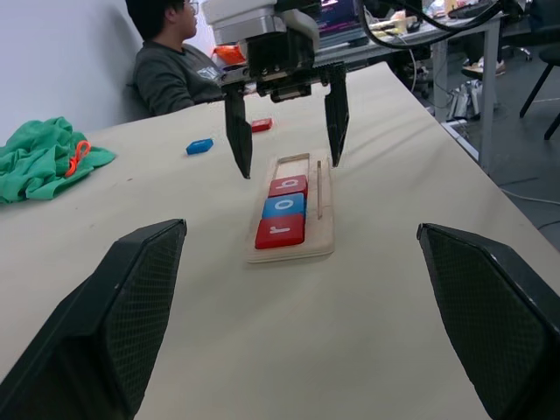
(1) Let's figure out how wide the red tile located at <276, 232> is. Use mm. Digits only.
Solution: 31
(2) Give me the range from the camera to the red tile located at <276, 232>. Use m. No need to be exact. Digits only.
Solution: 0.22
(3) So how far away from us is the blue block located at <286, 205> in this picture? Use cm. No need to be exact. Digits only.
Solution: 25
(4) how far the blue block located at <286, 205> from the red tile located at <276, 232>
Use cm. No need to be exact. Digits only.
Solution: 3
